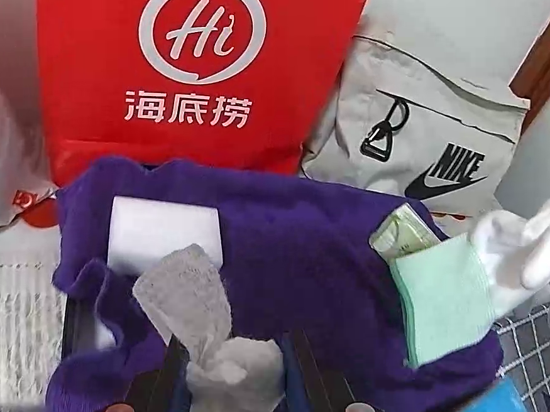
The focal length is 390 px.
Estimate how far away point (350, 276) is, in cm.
32.8
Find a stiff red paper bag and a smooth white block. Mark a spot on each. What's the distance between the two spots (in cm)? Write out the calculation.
Stiff red paper bag: pixel (206, 14), depth ≈ 21.6 cm
Smooth white block: pixel (165, 233), depth ≈ 26.4 cm
Offset across the image ≈ 14.3 cm
Depth offset = 26.4 - 21.6 = 4.8 cm
Total distance = √(offset across the image² + depth offset²) = √(14.3² + 4.8²) = 15.1 cm
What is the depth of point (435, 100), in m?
0.332
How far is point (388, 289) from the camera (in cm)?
33.2
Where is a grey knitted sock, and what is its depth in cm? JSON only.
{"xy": [206, 327], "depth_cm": 11.9}
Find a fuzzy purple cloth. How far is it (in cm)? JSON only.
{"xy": [307, 259], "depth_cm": 32.7}
